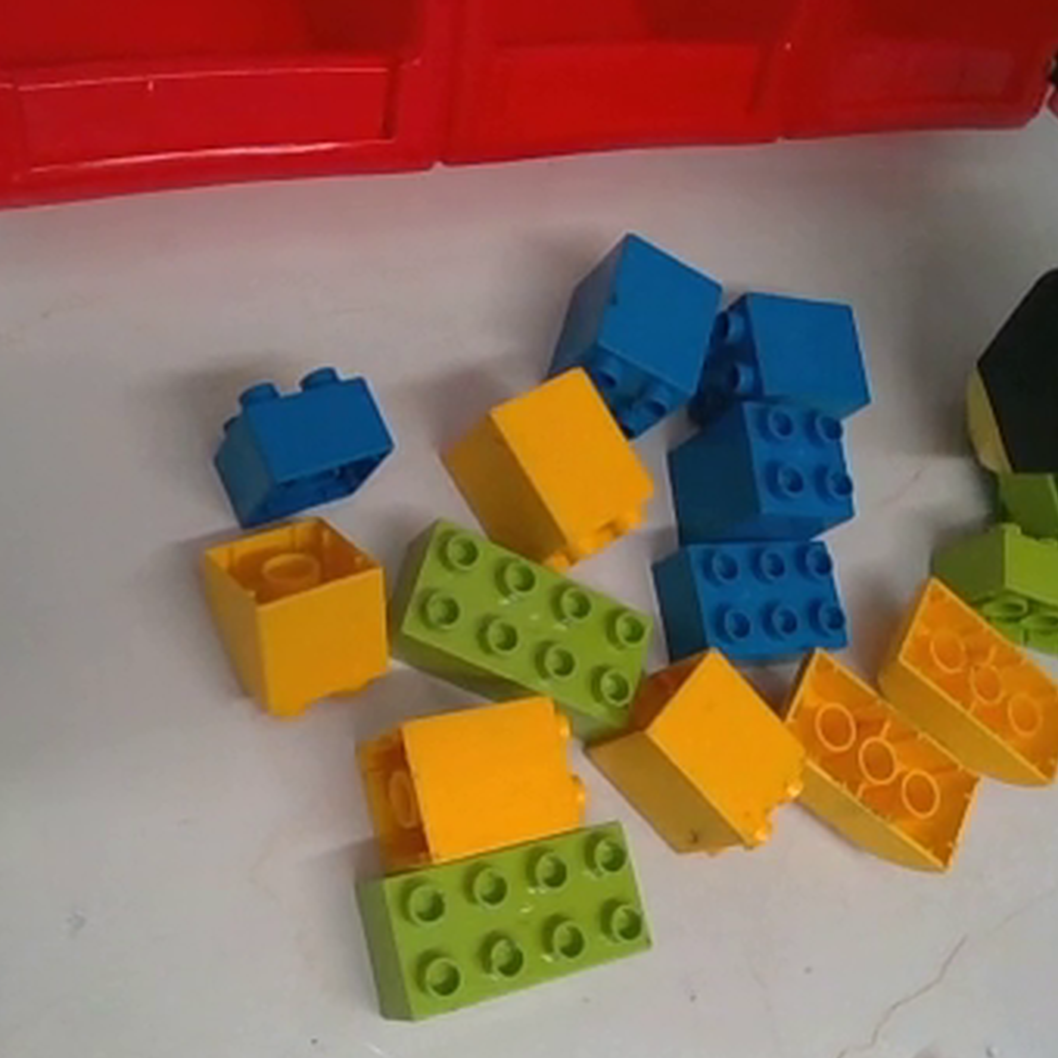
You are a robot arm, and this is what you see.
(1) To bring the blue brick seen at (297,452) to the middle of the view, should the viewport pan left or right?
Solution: Left.
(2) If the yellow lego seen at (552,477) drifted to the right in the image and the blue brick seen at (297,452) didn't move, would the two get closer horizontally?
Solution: No.
